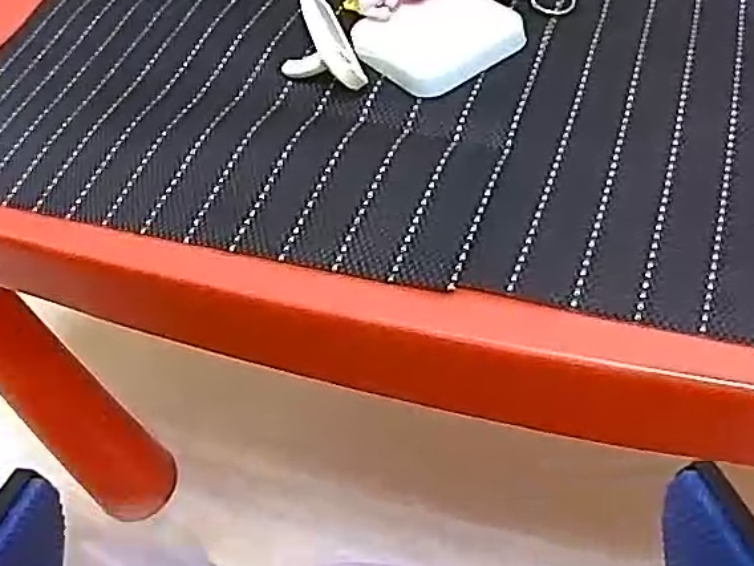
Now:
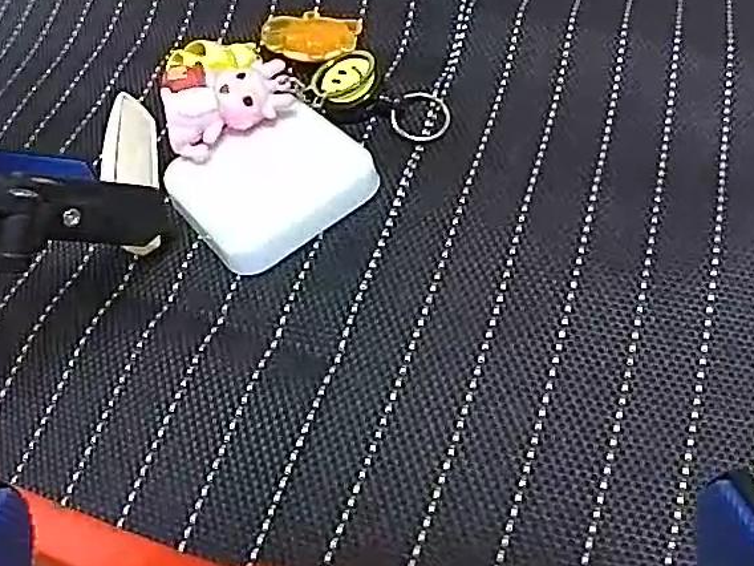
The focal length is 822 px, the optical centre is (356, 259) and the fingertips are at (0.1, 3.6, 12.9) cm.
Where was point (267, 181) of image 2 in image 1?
[440, 32]
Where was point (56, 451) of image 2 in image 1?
[271, 223]
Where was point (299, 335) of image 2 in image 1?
[472, 139]
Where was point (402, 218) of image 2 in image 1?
[545, 65]
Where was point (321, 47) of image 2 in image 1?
out of view
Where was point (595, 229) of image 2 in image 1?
[693, 76]
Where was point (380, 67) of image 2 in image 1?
out of view
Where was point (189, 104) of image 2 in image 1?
out of view
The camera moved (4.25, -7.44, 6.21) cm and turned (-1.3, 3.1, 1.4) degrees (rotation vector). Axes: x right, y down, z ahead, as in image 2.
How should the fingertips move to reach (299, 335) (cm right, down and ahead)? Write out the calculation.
Same point in image 1: (472, 139)
Lens distortion: small
Without the rotation = (472, 139) rotated by (1.3, -3.1, -1.4) degrees = (424, 118)
Disparity in y = 118 - 335 = -217 px
Pixels from centre = 118 - 259 = -141 px
Depth = (focal length * move down - pixels from centre * move ahead) / disparity = (822 * (-7.44) - (-141) * 6.21) / (-217) = (-6115.68 - (-875.61)) / (-217) = -5240.07 / (-217) = 24.1 cm
Right of the camera = (x - centre x) * depth / focal length = (299 - 356) * 24.1 / 822 = -1.7 cm
Down from the camera = (y - centre y) * depth / focal length = (335 - 259) * 24.1 / 822 = 2.2 cm
From the fingertips = (right, down, depth) - fingertips = (-1.7, 2.2, 24.1) - (0.1, 3.6, 12.9) = (-1.8, -1.4, 11.2) cm
Would the fingertips close on that exact spot? no
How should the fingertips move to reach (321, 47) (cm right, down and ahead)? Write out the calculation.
Same point in image 1: out of view, so can't triangulate
Depth by eye ≈ 29.6 cm
Right of the camera ≈ -1.3 cm
Down from the camera ≈ -7.8 cm
From the fingertips = (right, down, depth) - fingertips = (-1.3, -7.8, 29.6) - (0.1, 3.6, 12.9) = (-1.4, -11.4, 16.7) cm
Would the fingertips close on that exact spot? no
